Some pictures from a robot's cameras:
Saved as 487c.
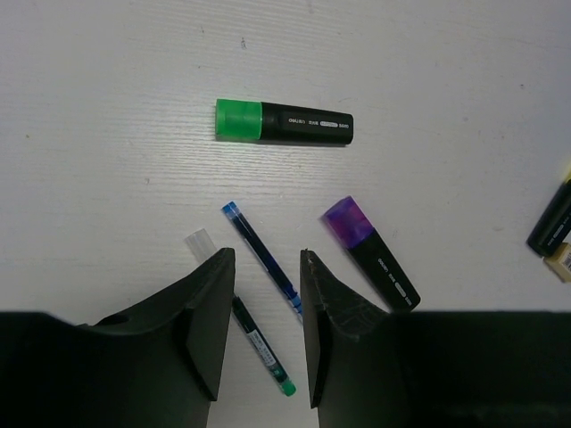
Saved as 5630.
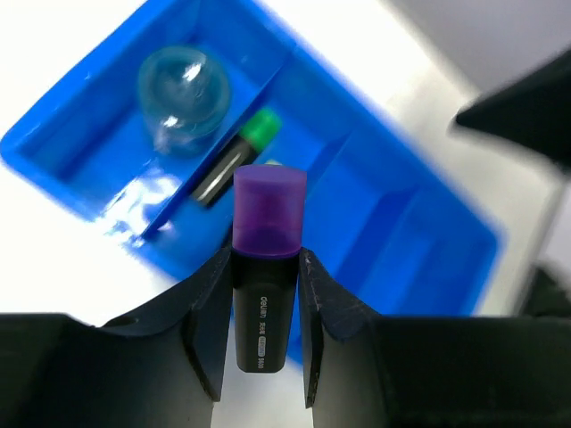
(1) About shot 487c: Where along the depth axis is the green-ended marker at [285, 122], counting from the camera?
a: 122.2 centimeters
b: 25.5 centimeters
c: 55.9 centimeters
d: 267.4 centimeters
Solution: b
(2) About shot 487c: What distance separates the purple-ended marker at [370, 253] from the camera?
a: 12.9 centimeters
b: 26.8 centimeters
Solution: b
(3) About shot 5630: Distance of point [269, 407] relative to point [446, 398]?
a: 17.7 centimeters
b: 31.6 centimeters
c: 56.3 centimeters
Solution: b
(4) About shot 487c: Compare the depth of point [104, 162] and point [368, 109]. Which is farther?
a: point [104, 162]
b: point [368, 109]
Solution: b
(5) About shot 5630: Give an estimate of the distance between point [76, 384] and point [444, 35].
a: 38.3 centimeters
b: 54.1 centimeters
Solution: b
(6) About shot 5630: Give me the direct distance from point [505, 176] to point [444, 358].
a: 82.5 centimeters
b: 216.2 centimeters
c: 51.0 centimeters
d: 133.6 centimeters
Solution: c
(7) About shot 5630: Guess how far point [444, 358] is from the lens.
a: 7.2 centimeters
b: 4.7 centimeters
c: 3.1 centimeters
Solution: c
